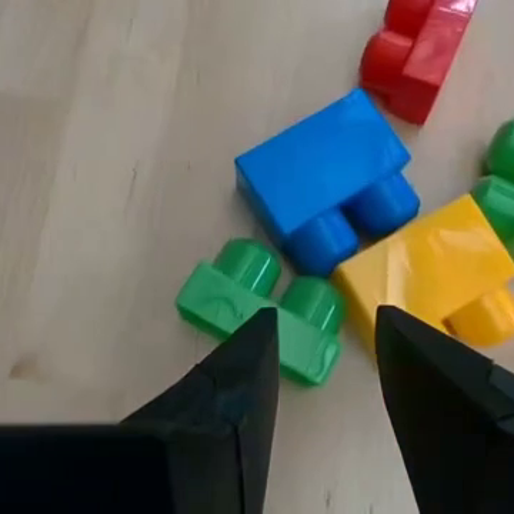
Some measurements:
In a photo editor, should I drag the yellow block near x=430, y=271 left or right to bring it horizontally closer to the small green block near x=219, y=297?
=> Left.
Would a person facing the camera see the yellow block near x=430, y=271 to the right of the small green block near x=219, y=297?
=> No.
